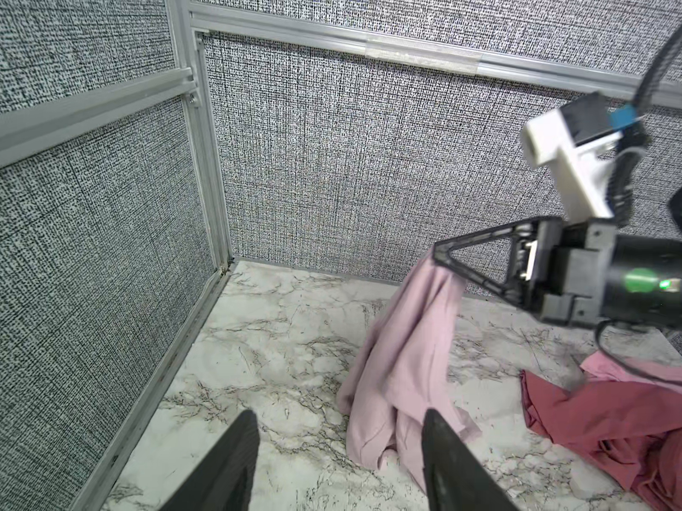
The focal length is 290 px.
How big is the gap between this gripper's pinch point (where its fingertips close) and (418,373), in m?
0.217

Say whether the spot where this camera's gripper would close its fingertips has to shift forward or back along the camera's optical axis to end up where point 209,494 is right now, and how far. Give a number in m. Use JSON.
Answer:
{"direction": "back", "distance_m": 0.033}

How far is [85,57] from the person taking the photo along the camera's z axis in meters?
0.341

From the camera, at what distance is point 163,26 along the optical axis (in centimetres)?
45.6

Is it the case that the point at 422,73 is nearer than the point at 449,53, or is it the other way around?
the point at 449,53

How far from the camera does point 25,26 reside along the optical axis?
10.94 inches

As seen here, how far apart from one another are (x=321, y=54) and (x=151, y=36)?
0.264 meters

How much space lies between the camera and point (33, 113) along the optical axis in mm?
274

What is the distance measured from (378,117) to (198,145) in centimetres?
36.7

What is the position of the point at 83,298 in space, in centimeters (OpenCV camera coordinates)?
(-34.7, 5.5, 37.7)

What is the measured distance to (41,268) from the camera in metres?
0.320

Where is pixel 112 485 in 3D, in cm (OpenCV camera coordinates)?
(-31.7, 29.7, 38.2)

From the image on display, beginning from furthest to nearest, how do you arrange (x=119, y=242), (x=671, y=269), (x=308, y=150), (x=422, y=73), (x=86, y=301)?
(x=308, y=150) > (x=422, y=73) > (x=119, y=242) > (x=86, y=301) > (x=671, y=269)

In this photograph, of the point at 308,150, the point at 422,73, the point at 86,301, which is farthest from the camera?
the point at 308,150

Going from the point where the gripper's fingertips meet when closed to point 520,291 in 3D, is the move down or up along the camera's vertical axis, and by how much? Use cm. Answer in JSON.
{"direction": "up", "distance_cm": 2.8}

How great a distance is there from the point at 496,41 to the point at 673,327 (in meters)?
0.478

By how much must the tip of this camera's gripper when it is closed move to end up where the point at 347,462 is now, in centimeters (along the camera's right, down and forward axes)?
(1.2, 24.7, 34.1)

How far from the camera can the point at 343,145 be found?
1.971ft

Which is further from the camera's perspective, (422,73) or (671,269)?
(422,73)

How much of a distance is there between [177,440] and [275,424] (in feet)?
0.484

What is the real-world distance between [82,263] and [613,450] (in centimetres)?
83.4

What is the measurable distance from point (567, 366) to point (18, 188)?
3.050 ft

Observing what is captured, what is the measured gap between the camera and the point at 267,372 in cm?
52.4

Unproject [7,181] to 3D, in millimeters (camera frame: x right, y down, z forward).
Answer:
(-328, -68, 277)

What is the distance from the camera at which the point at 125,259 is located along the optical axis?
445mm

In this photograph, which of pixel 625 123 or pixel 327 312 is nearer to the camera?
pixel 625 123

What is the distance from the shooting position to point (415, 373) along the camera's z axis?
0.948 ft
